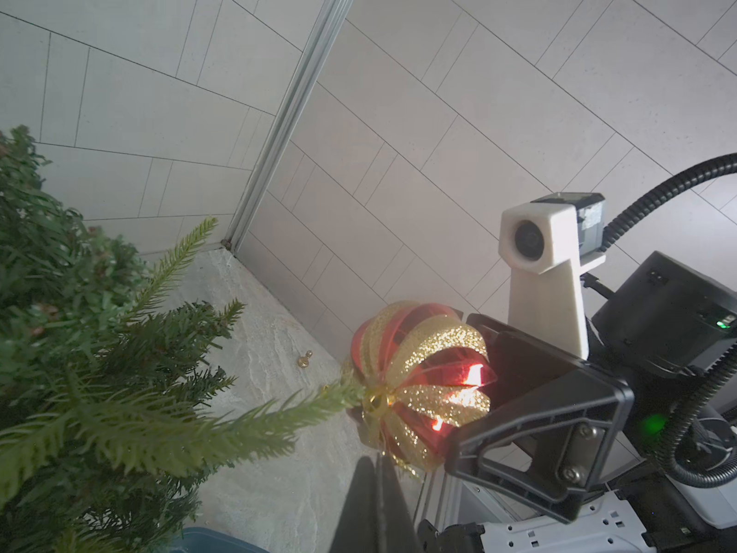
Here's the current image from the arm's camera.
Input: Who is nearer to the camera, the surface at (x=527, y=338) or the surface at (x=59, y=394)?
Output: The closer one is the surface at (x=59, y=394).
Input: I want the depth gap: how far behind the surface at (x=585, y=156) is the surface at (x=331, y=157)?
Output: By about 15.8 cm.
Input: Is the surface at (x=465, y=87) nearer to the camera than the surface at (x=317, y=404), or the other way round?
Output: It's the surface at (x=317, y=404).
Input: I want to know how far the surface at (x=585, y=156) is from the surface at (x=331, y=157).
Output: ~51.5 cm
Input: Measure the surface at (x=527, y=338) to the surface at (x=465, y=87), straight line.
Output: It comes to 57.7 cm.
